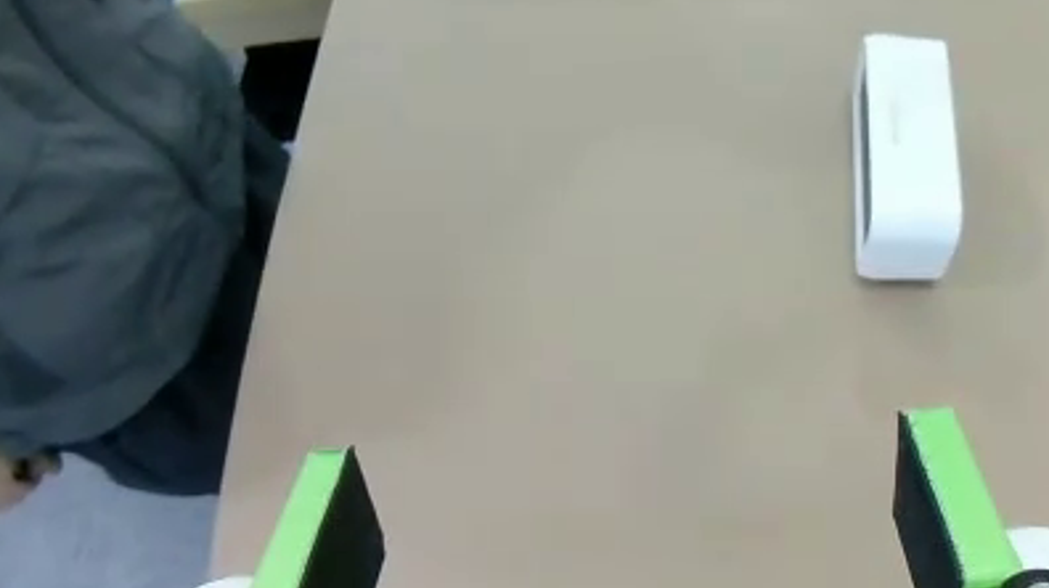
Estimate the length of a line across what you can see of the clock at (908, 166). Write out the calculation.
True span ≈ 14.0 cm
Endpoints: (908, 38), (908, 282)
Apparent span = 282 − 38 = 244 px
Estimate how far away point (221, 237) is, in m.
0.711
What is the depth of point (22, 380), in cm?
56.6
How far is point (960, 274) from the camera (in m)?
0.534
